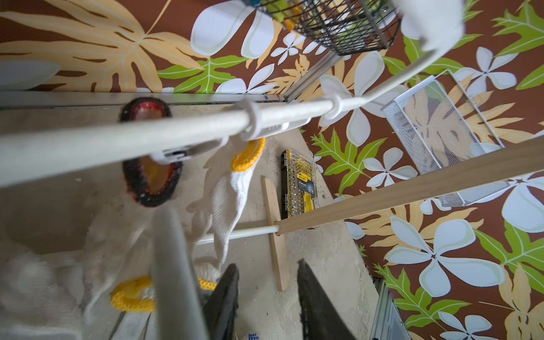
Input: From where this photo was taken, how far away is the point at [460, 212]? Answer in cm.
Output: 51.8 centimetres
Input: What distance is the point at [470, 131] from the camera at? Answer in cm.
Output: 47.0 centimetres
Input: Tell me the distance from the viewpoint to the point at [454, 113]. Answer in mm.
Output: 481 millimetres
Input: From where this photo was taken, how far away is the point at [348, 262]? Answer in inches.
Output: 23.1 inches
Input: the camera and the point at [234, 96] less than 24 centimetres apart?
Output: No
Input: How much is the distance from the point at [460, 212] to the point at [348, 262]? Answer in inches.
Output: 13.0 inches
